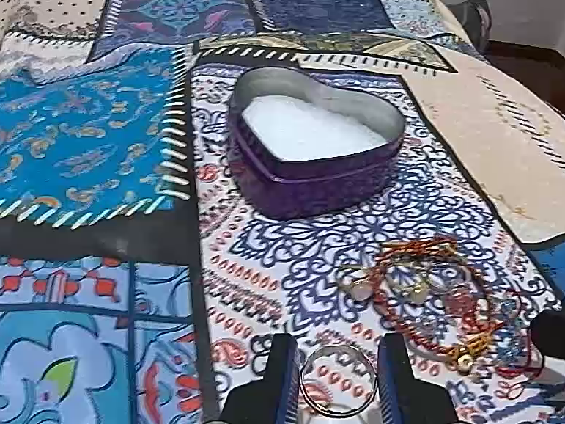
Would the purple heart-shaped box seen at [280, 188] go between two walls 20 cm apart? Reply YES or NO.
YES

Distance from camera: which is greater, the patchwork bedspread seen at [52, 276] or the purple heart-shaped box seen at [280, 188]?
the purple heart-shaped box

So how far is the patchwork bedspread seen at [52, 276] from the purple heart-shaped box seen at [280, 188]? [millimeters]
around 112 mm

